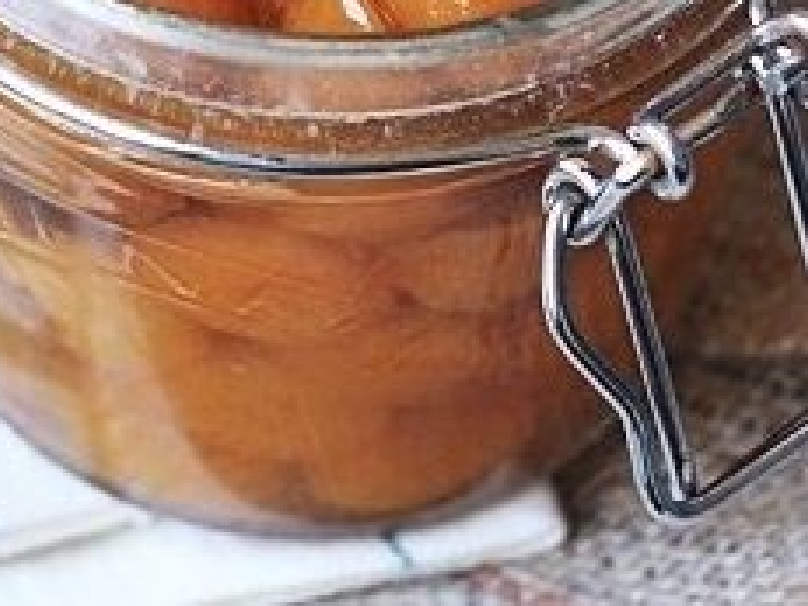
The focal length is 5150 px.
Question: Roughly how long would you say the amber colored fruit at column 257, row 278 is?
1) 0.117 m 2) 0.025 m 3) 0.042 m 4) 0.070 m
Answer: 2

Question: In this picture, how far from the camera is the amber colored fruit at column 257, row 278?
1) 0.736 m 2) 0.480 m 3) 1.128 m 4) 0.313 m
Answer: 2

